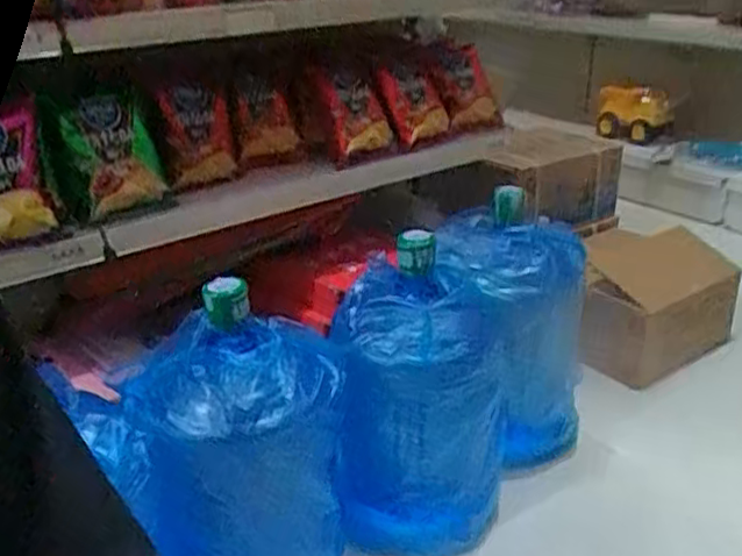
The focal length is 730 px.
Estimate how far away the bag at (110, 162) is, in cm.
113.7
